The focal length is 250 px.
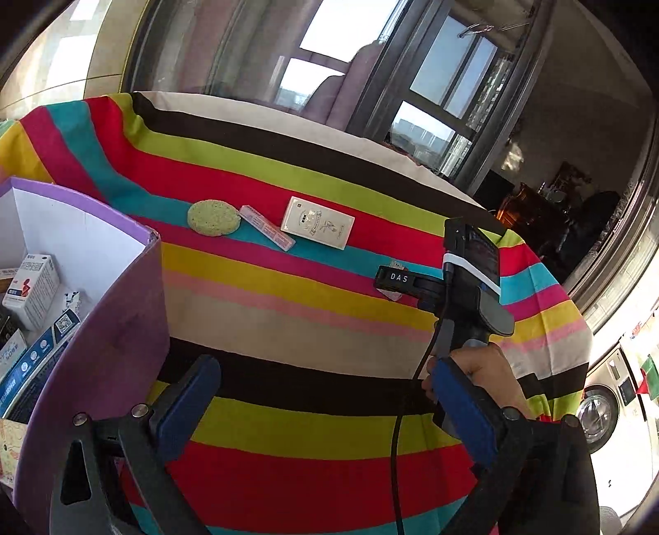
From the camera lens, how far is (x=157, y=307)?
0.13 meters

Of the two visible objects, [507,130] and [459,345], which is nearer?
[459,345]

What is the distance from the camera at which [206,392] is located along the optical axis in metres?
0.09

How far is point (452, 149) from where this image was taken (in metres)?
0.43

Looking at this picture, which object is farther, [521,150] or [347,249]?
[521,150]

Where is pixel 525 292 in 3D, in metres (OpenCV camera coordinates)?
(0.412, 0.018, 0.404)

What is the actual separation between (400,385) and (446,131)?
0.47 m

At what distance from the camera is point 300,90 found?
0.35m

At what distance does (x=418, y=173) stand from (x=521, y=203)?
2204 mm

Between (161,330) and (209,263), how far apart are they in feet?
0.45

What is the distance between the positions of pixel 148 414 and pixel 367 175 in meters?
0.40

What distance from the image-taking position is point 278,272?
30.5 cm

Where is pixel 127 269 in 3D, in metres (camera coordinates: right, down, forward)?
(-0.088, -0.006, 0.088)

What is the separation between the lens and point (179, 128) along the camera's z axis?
30.2 cm

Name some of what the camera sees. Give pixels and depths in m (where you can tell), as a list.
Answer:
- striped tablecloth [288, 329]: 0.250 m
- purple box [137, 296]: 0.101 m
- slim pink box [269, 227]: 0.334 m
- round green sponge [212, 217]: 0.314 m
- cream box [316, 223]: 0.347 m
- washing machine [606, 410]

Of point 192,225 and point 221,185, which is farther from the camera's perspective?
point 221,185

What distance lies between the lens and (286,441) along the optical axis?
16.7 centimetres

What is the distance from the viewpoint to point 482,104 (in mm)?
345
